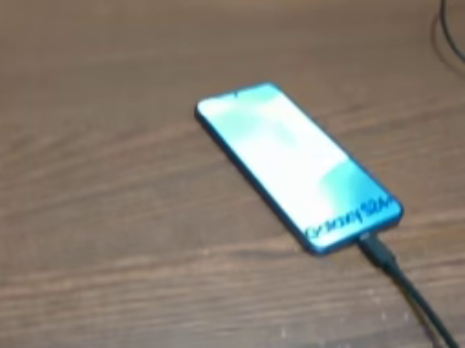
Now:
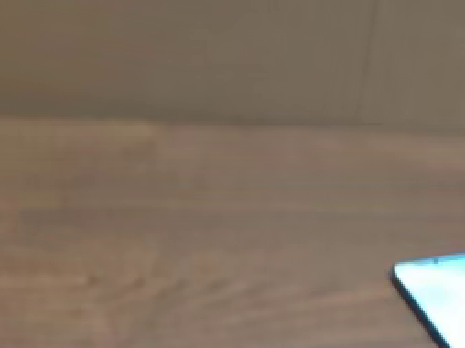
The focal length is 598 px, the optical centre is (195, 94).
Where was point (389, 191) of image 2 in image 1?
[193, 35]
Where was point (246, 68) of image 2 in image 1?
out of view
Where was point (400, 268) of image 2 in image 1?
[203, 104]
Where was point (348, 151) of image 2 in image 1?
[155, 0]
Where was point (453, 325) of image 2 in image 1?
[248, 146]
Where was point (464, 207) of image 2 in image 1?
[263, 43]
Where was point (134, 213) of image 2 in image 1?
out of view
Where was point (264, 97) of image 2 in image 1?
out of view
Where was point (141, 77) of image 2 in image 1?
out of view
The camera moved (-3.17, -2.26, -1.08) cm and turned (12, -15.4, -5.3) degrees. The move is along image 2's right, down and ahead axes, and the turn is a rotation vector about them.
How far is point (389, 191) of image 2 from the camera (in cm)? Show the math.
Same point in image 1: (193, 35)
Lens distortion: small
With the camera's turn undone = (193, 35) rotated by (-12, 15.4, 5.3) degrees = (358, 169)
Shift in x = 358 - 389 = -31 px
Pixels from centre = 358 - 195 = 163 px
Depth = (focal length × move right - pixels from centre × move ahead) / shift = (598 × (-3.17) - 163 × (-1.08)) / (-31) = (-1895.66 - (-176.04)) / (-31) = -1719.62 / (-31) = 55.5 cm
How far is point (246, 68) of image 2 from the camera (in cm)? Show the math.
Same point in image 1: out of view, so can't triangulate
Depth ≈ 65.7 cm
